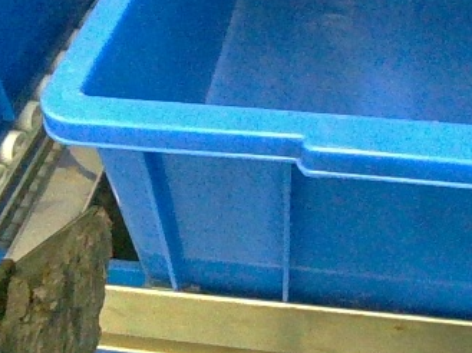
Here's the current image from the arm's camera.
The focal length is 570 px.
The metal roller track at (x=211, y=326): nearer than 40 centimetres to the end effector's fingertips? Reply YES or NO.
YES
